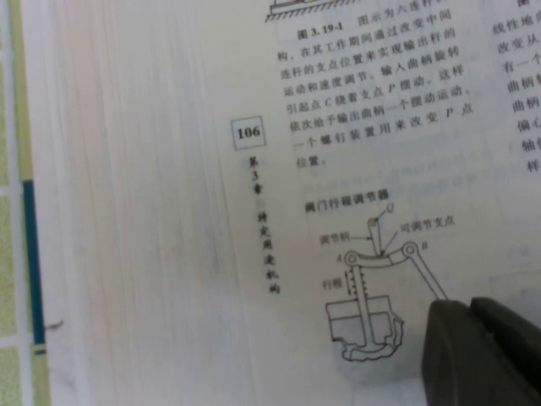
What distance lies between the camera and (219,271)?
6.20 inches

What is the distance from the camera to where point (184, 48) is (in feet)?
0.556

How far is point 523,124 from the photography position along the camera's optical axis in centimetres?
14.8

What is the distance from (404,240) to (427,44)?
60mm

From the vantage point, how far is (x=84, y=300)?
0.527ft

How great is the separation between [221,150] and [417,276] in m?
0.071

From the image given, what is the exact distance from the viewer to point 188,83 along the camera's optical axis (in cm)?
16.9

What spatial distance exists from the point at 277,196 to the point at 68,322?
75 mm

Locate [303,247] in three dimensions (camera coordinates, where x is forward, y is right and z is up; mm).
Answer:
(154, 11, -11)

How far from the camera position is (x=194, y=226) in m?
0.161

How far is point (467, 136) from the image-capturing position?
5.96 inches

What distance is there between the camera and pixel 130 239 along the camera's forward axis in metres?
0.163

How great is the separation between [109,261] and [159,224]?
0.020m

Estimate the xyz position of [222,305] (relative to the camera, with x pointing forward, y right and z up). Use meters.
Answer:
(0.156, -0.014, -0.029)

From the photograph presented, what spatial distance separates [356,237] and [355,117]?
0.122ft

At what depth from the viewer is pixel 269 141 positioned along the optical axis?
16.2cm

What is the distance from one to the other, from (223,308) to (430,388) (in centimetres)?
6.7

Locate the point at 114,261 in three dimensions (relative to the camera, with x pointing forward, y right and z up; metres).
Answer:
(0.163, -0.049, -0.017)
